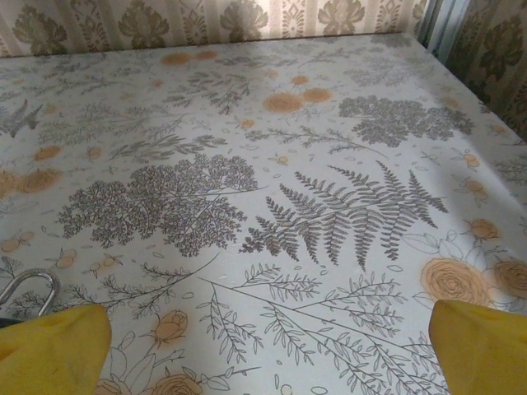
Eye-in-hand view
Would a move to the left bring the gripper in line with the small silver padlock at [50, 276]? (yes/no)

yes

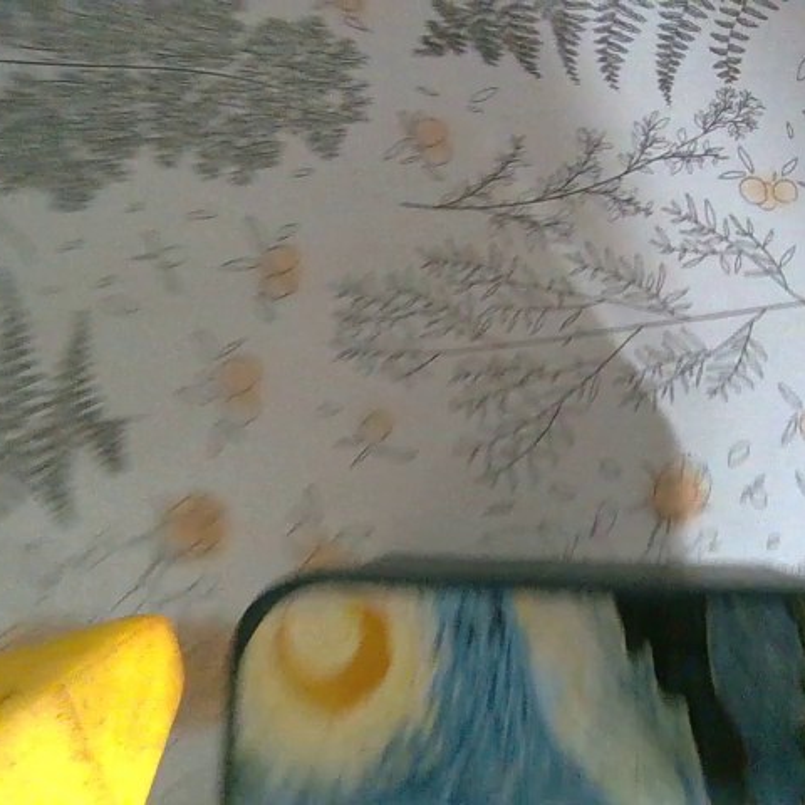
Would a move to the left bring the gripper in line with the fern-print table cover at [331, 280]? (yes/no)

yes

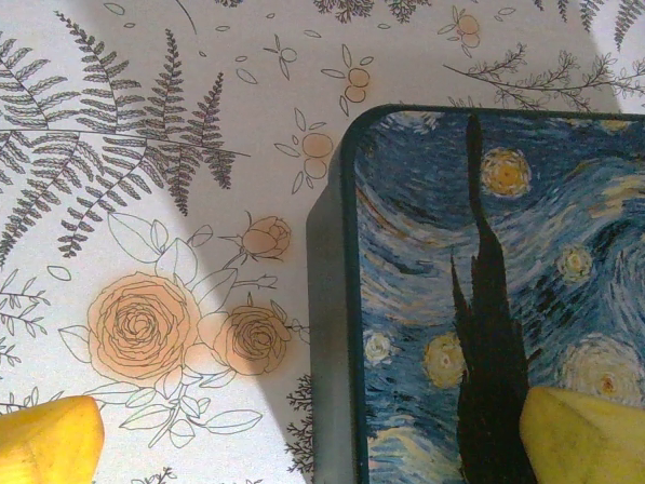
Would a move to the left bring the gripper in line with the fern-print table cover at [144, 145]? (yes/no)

yes

